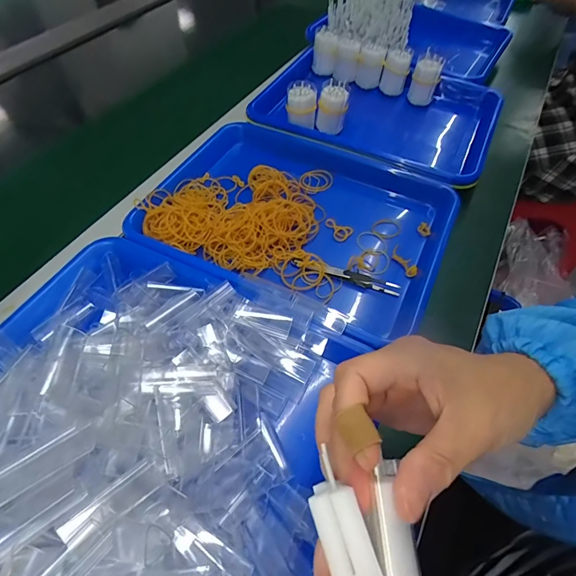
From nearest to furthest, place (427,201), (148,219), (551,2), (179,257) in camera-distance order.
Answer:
(179,257) → (148,219) → (427,201) → (551,2)

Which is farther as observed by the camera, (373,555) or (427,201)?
(427,201)

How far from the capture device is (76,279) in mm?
363

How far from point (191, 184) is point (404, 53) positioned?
36.8 cm

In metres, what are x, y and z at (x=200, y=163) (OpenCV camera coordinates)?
(-0.124, -0.177, 0.525)

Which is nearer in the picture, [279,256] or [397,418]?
[397,418]

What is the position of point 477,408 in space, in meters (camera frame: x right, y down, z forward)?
(0.099, 0.063, 0.194)

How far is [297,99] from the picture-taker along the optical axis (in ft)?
1.57

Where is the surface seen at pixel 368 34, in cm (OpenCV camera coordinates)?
(14.3, -44.9, 65.5)

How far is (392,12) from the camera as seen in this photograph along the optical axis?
66.8 cm

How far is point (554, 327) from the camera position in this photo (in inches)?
9.10

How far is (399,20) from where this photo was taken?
647 mm

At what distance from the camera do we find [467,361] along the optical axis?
8.28 inches

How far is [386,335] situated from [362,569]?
0.23 meters

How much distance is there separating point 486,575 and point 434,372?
0.30m

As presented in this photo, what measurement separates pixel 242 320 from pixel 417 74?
0.47 m

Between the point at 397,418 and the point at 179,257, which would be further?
the point at 179,257

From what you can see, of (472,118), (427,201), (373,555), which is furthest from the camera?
(472,118)

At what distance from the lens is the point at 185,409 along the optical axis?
284 millimetres

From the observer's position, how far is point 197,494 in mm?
253

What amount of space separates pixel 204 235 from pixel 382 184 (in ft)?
0.78

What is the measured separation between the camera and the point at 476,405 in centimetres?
19.5

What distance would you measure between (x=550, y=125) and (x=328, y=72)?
1.808 ft
